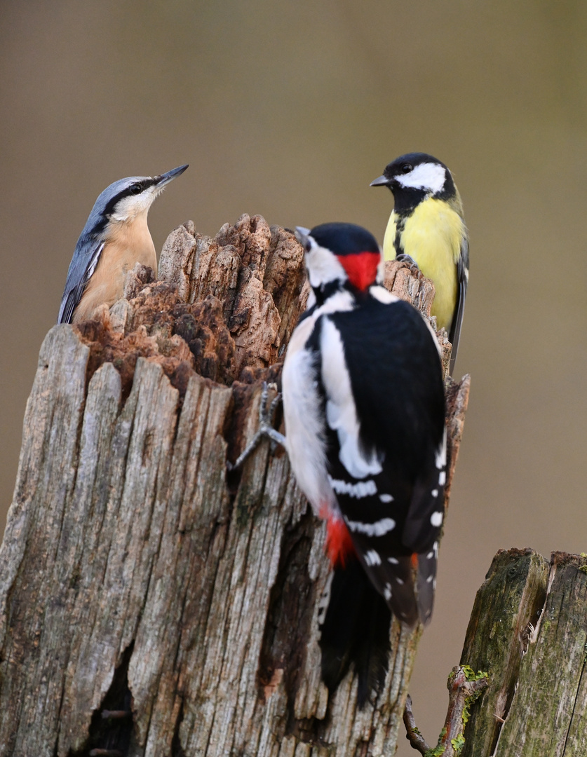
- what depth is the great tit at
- 540 millimeters
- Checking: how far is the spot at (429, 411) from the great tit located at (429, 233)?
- 270 millimeters
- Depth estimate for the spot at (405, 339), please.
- 290 millimeters
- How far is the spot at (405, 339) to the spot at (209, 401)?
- 55 millimeters
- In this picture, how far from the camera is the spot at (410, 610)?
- 270 millimeters
